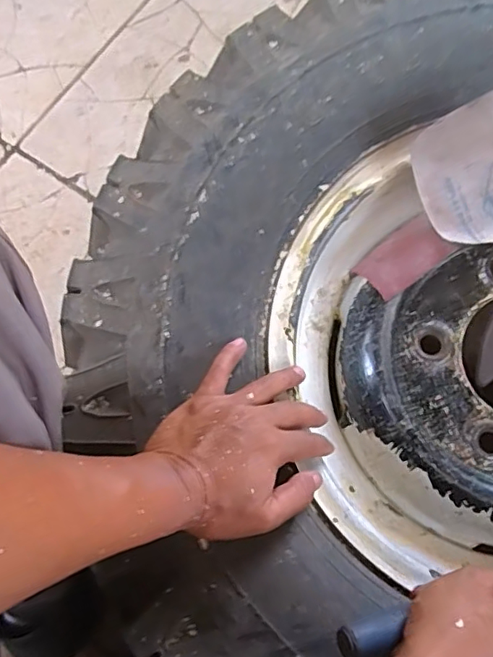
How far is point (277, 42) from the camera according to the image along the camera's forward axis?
21.52 inches

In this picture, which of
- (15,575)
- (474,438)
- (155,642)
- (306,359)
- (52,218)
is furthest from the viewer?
(52,218)

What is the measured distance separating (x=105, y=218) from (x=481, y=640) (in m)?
0.427

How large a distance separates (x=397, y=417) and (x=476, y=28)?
34.6 cm

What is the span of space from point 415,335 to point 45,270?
1.506 ft

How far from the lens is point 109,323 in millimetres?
466

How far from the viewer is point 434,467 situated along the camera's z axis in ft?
1.429

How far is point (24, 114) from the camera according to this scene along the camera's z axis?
79.5cm

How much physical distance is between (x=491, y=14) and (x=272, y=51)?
0.633 feet

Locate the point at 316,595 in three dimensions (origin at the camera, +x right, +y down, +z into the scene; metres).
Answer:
(0.050, 0.190, 0.379)

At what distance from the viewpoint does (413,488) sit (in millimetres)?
445

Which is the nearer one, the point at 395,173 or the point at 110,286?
the point at 110,286

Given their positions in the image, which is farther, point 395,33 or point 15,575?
point 395,33

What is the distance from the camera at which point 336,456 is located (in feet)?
1.573

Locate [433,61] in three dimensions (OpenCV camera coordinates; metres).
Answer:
(0.164, -0.228, 0.520)

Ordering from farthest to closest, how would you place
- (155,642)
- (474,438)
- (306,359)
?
(306,359)
(474,438)
(155,642)

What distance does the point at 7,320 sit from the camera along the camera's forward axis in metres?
0.278

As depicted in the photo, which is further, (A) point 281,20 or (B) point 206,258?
(A) point 281,20

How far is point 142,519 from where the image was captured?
0.315 m

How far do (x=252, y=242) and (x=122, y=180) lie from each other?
0.418 ft

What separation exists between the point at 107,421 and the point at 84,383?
3.8cm

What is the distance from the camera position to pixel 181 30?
82.2 centimetres

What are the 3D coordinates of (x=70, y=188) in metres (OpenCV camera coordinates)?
(-0.216, -0.167, 0.750)
